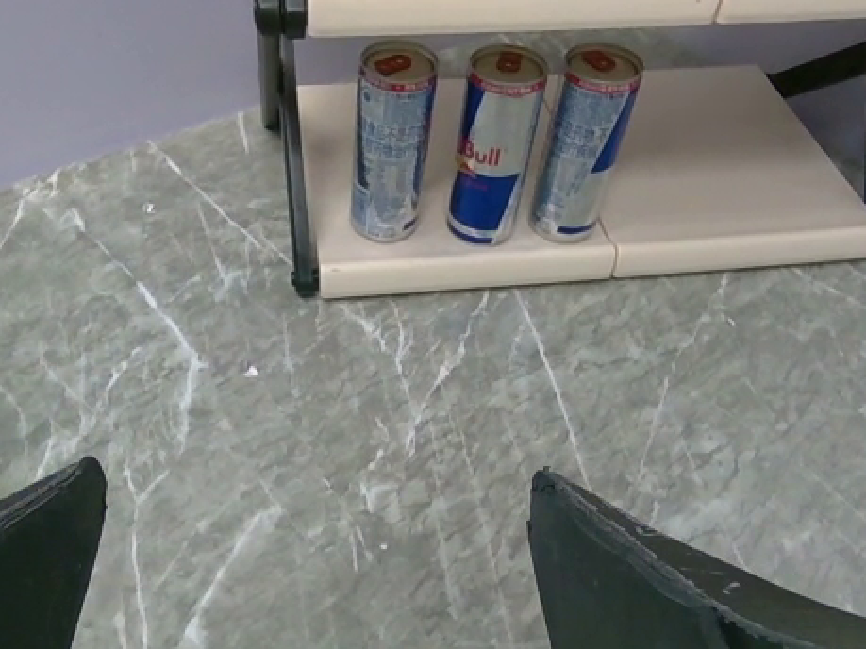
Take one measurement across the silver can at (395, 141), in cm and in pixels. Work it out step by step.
Real size ≈ 5.1 cm
Endpoints: (354, 136), (427, 146)
Size in pixels = √((427 − 354)² + (146 − 136)²) = 74 px
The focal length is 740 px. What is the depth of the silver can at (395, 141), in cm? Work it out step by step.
Distance = focal length × real size / size in pixels = 740 × 5.1 / 74 = 51.0 cm
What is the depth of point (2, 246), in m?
0.594
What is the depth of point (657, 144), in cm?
64.7
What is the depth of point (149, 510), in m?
0.461
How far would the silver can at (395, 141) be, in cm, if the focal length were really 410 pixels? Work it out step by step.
Distance = focal length × real size / size in pixels = 410 × 5.1 / 74 = 28.3 cm
